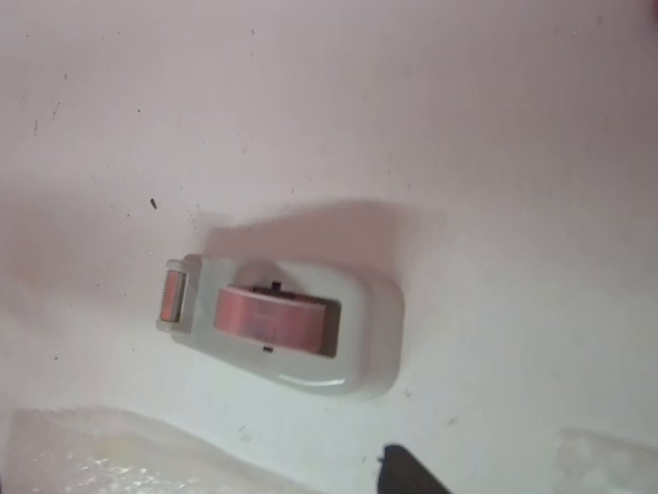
Operator: Distance of pixel (63,199) from the lens? Reply in plain English.
Robot: About 345 mm from the camera.
Operator: In terms of depth, which comes first from the camera: pixel (430,124) or pixel (102,217)? Reply in plain English.
Robot: Pixel (430,124) sits closer.
Operator: Check if pixel (147,7) is closer to camera than pixel (349,484). True or false?
Robot: false
Operator: Distance of pixel (26,156) from the lens? Reply in plain English.
Robot: Its depth is about 373 mm.
Operator: How far from the camera would you say pixel (80,316) is? Reply in plain English.
Robot: That's 317 mm.
Operator: Can you measure pixel (147,7) to pixel (349,484)? Reply in plain English.
Robot: Just about 353 mm.
Operator: How far is pixel (430,124) located from pixel (63,199)? Reply in plain English.
Robot: That's roughly 285 mm.
